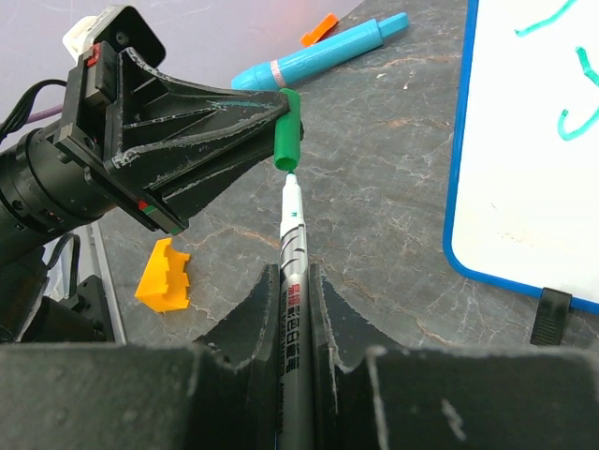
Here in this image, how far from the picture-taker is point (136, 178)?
0.626 feet

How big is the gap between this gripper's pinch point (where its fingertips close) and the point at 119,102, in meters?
0.134

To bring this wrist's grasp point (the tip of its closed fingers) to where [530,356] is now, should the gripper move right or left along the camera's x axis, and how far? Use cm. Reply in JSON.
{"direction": "right", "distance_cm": 1.9}

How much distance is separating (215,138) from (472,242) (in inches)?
6.25

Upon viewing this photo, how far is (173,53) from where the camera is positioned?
0.576 metres

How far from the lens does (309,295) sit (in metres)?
0.107

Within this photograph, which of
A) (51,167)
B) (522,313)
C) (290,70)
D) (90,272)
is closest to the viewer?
(51,167)

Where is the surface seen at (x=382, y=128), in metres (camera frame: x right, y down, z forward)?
(0.082, -0.095, 0.401)

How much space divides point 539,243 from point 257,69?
0.416m

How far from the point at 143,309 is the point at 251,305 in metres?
0.337

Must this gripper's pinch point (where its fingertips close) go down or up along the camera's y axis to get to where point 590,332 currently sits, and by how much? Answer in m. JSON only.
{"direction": "down", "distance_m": 0.040}

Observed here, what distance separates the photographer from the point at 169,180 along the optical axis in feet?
0.645

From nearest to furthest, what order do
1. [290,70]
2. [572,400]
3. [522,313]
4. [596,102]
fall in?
[572,400] < [596,102] < [522,313] < [290,70]

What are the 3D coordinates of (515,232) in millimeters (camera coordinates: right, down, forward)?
(119, 4, 221)

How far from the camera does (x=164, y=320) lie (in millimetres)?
375

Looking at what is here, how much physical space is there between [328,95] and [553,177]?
0.326 meters

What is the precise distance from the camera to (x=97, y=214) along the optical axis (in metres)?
0.233

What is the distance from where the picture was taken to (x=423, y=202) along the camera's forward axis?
32.2 centimetres

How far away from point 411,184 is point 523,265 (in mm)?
134

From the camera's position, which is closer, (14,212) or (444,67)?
(14,212)

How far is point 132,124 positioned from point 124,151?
1.8 centimetres

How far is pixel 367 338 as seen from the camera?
0.078 metres

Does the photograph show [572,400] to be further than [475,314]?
No

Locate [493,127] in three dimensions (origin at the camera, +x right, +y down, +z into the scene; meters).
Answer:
(0.106, -0.053, 0.219)

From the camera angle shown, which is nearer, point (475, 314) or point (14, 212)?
point (14, 212)

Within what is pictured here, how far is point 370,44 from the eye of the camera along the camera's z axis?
49.1 cm

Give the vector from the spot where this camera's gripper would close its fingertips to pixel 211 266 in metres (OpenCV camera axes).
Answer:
(-0.084, 0.023, 0.242)
